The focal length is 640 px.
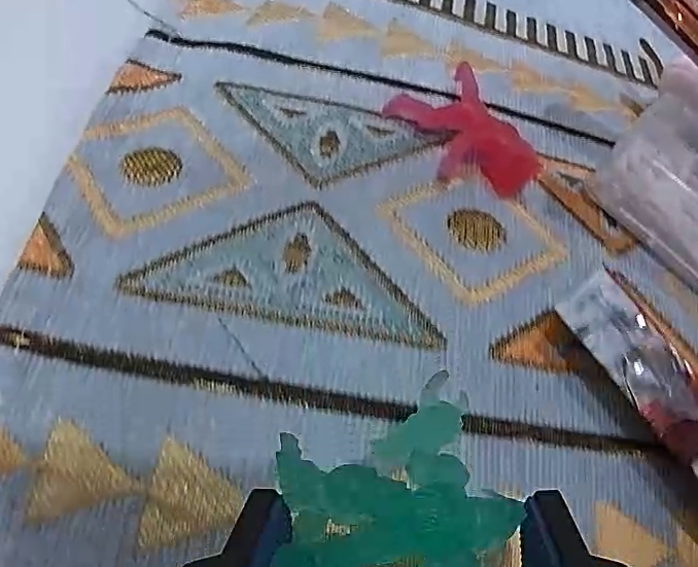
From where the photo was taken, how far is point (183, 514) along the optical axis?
12.6 cm

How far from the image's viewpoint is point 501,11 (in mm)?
278

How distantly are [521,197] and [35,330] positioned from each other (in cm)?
15.2

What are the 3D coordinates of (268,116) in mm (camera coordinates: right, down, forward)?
(-27, -55, 202)

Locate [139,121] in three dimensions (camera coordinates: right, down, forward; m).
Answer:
(-0.067, -0.052, 0.191)

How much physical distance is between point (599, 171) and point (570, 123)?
0.132 feet

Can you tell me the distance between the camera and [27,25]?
0.701 feet

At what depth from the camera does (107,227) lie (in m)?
0.165

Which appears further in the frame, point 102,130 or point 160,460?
point 102,130

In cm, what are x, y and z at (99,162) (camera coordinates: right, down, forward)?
(-7.5, -3.8, 17.9)

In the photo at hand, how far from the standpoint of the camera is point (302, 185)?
0.612ft

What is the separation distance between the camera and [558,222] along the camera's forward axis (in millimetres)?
200

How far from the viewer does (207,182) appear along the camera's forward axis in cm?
18.1

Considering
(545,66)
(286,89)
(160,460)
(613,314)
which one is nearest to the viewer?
(160,460)

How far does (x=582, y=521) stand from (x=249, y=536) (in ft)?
0.287

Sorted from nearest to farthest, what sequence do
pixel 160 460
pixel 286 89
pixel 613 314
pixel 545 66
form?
pixel 160 460
pixel 613 314
pixel 286 89
pixel 545 66

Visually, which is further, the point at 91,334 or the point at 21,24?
the point at 21,24

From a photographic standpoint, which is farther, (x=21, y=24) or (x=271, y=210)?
(x=21, y=24)

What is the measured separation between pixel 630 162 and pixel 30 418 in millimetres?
194

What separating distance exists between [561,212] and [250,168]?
0.102 metres

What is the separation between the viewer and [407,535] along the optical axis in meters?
0.111

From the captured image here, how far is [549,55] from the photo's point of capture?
0.865 ft

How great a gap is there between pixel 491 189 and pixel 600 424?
0.084 metres
